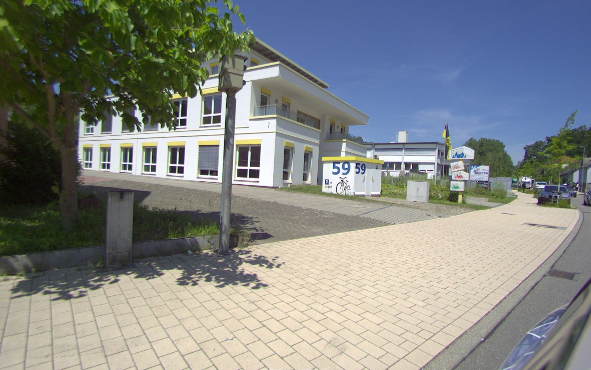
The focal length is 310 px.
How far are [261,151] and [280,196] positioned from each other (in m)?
5.67

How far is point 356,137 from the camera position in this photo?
1197 inches

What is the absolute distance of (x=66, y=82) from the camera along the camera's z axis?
3812 millimetres

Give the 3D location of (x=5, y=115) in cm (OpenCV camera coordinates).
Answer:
(-863, -192, 921)

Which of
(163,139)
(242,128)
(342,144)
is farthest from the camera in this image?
(342,144)

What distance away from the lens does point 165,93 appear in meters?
4.10

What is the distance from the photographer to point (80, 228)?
492 centimetres

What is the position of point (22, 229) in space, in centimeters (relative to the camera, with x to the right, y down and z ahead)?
(-423, 73, 480)

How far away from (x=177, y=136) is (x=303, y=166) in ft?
33.9

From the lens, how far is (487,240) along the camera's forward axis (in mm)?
7346

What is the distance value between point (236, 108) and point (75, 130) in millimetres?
2520

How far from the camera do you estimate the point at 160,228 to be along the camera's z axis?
18.4 ft

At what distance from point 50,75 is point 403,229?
308 inches

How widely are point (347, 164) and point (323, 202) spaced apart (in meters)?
4.04

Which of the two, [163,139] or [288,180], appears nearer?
[288,180]

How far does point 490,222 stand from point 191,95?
10.7m

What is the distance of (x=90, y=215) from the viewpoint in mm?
5119

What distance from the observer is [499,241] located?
7267 millimetres

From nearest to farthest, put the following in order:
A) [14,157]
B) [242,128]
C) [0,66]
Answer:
[0,66], [14,157], [242,128]

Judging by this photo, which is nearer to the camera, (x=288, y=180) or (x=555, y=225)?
(x=555, y=225)

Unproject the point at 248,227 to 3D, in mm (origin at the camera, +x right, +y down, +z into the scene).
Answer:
(-1045, 1076, 7498)

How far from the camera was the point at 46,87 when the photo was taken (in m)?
3.87

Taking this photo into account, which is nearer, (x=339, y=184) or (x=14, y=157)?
(x=14, y=157)
